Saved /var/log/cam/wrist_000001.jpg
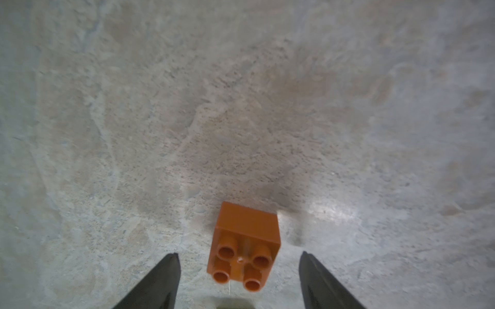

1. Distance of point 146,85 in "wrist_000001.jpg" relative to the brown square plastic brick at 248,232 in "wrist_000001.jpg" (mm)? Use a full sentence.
The actual distance between the brown square plastic brick at 248,232 in "wrist_000001.jpg" and point 146,85 in "wrist_000001.jpg" is close to 75 mm.
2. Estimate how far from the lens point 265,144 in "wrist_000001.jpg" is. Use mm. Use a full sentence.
In camera coordinates, point 265,144 in "wrist_000001.jpg" has a depth of 78 mm.
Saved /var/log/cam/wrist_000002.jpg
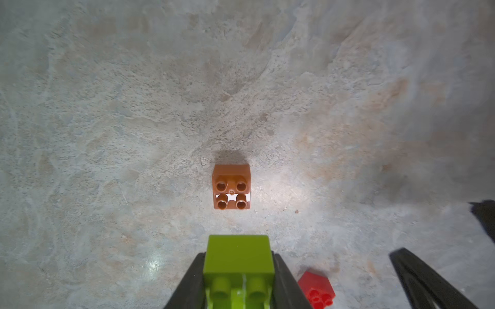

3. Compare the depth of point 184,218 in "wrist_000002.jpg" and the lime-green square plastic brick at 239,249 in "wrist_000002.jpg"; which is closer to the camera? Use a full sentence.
Of the lime-green square plastic brick at 239,249 in "wrist_000002.jpg" and point 184,218 in "wrist_000002.jpg", the one nearer the lens is the lime-green square plastic brick at 239,249 in "wrist_000002.jpg".
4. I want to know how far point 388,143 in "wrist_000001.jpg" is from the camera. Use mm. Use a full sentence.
From the lens, point 388,143 in "wrist_000001.jpg" is about 73 mm away.
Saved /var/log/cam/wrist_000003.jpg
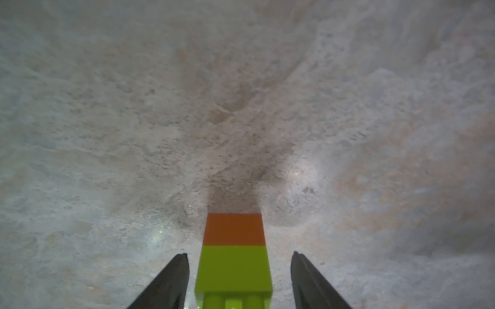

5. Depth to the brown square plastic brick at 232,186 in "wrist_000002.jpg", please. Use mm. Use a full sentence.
The z-distance from the camera to the brown square plastic brick at 232,186 in "wrist_000002.jpg" is 138 mm.
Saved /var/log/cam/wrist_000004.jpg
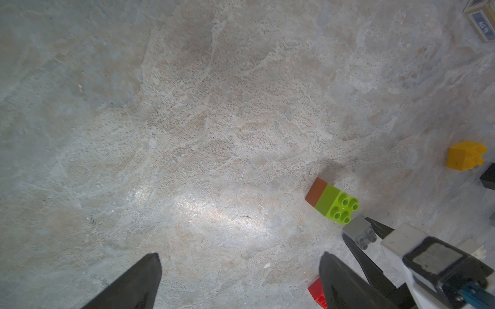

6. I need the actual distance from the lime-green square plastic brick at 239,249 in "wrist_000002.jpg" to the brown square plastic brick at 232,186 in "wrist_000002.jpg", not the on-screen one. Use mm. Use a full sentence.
As the crow flies, the lime-green square plastic brick at 239,249 in "wrist_000002.jpg" to the brown square plastic brick at 232,186 in "wrist_000002.jpg" is 55 mm.
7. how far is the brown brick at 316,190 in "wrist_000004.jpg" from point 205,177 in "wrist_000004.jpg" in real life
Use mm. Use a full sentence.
The actual distance between point 205,177 in "wrist_000004.jpg" and the brown brick at 316,190 in "wrist_000004.jpg" is close to 130 mm.
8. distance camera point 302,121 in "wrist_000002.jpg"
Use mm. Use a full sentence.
Point 302,121 in "wrist_000002.jpg" is at a depth of 137 mm.
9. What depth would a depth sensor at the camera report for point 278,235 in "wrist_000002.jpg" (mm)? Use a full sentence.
Relative to the camera, point 278,235 in "wrist_000002.jpg" sits at a depth of 179 mm.
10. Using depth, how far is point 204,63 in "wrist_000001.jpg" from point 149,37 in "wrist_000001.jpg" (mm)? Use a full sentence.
The distance from point 204,63 in "wrist_000001.jpg" to point 149,37 in "wrist_000001.jpg" is 23 mm.
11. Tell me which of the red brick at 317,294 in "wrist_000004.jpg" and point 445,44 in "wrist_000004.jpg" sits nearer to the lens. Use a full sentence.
Of the red brick at 317,294 in "wrist_000004.jpg" and point 445,44 in "wrist_000004.jpg", the lower depth value goes to point 445,44 in "wrist_000004.jpg".
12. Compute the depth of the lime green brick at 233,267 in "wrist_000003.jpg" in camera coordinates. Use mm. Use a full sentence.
The camera's distance to the lime green brick at 233,267 in "wrist_000003.jpg" comes out to 76 mm.
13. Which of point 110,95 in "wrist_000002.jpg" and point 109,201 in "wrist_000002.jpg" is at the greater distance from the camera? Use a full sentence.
Of point 110,95 in "wrist_000002.jpg" and point 109,201 in "wrist_000002.jpg", the one farther from the camera is point 109,201 in "wrist_000002.jpg".
